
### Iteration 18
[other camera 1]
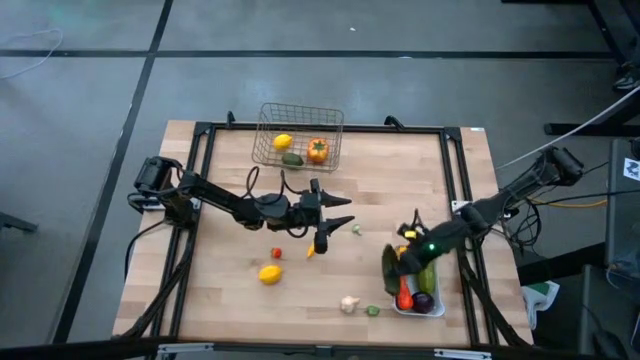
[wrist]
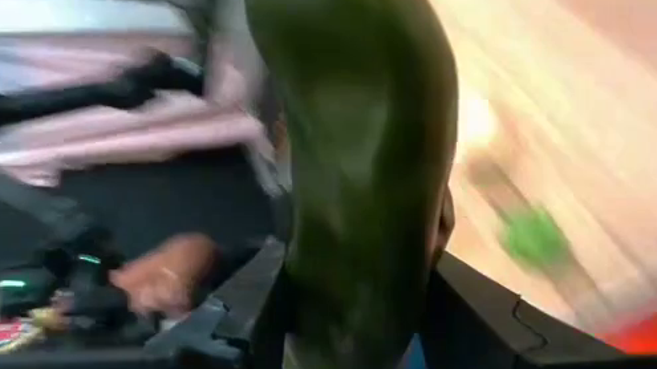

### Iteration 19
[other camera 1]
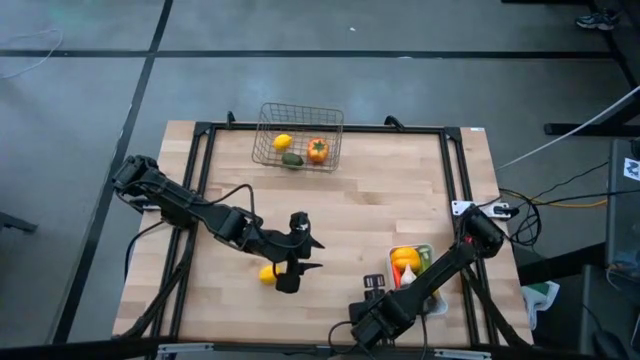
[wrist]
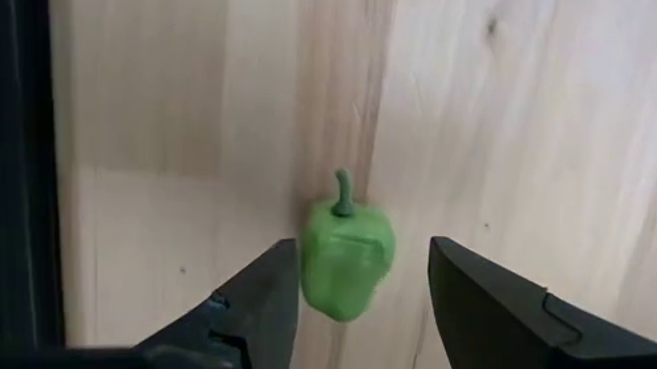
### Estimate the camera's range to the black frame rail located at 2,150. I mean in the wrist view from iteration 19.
12.3 cm

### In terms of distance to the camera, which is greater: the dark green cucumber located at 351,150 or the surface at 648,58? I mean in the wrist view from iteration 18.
the surface at 648,58

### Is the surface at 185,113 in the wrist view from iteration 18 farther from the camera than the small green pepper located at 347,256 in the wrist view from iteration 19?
yes

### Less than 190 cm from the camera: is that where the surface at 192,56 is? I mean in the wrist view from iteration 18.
yes

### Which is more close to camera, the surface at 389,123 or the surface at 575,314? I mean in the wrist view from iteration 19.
the surface at 575,314

